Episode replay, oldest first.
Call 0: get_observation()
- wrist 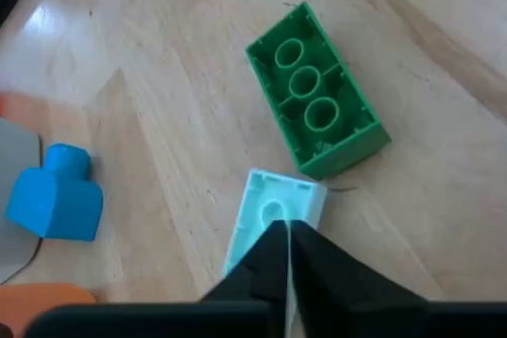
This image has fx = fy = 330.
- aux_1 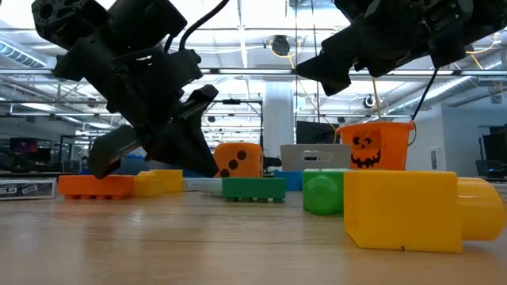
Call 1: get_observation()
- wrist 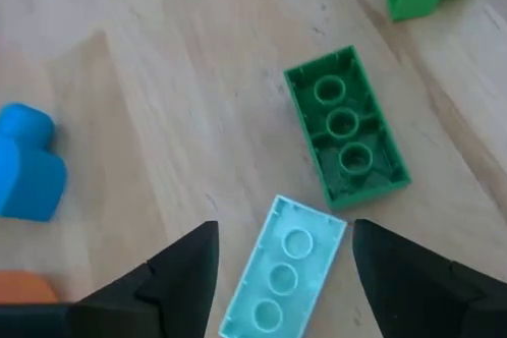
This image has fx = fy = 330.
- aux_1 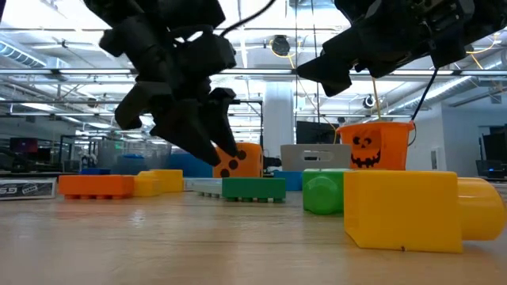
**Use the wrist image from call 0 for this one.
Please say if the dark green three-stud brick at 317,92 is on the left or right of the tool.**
Right

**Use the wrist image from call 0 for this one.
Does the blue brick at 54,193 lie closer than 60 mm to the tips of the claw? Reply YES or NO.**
NO

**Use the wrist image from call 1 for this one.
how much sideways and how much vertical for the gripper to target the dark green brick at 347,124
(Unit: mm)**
30 mm right / 27 mm up

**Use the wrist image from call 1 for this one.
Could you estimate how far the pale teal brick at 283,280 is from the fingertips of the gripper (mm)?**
About 37 mm

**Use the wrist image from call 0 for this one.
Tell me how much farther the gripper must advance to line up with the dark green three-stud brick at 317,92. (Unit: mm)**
About 27 mm

